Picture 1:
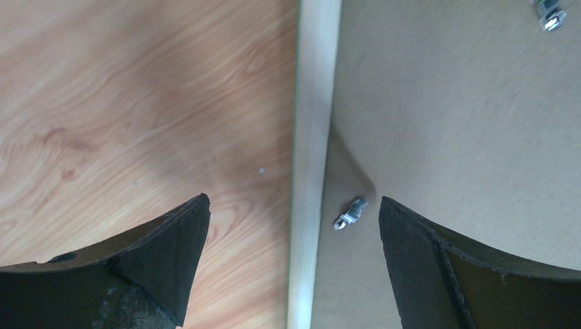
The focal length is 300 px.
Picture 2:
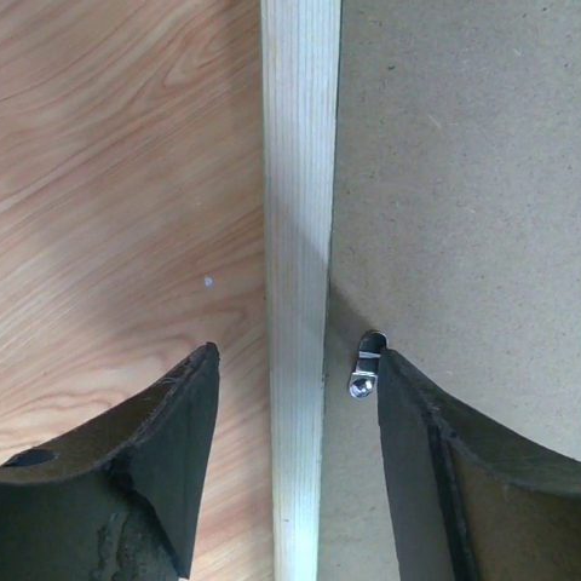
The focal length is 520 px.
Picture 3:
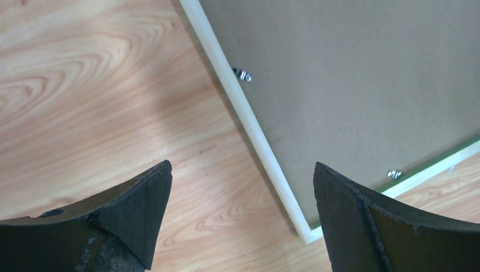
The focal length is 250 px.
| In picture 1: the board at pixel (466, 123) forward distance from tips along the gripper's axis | 0.036 m |
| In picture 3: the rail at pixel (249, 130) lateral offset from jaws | right: 0.007 m |
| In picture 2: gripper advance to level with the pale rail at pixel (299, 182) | 0.023 m |
